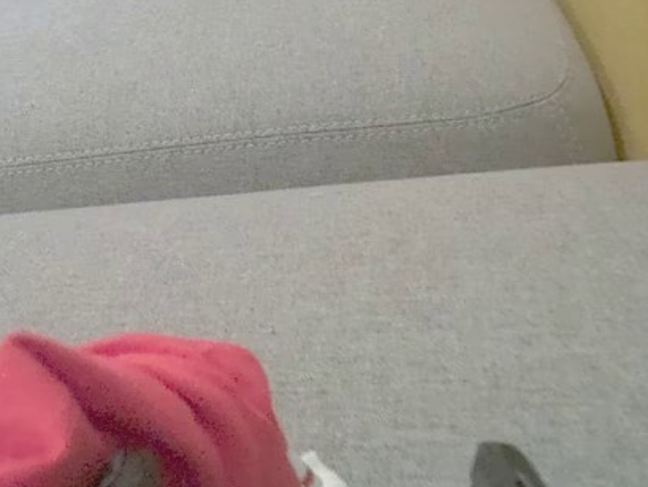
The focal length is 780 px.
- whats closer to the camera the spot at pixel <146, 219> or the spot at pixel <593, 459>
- the spot at pixel <593, 459>
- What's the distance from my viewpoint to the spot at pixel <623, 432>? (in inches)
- about 7.5 inches
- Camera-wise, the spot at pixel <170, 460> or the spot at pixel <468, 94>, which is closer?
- the spot at pixel <170, 460>
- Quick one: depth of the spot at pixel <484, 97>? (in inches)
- about 20.0 inches
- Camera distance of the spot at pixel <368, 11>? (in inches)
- about 23.1 inches
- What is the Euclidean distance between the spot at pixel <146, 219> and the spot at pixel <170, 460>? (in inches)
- about 9.5 inches
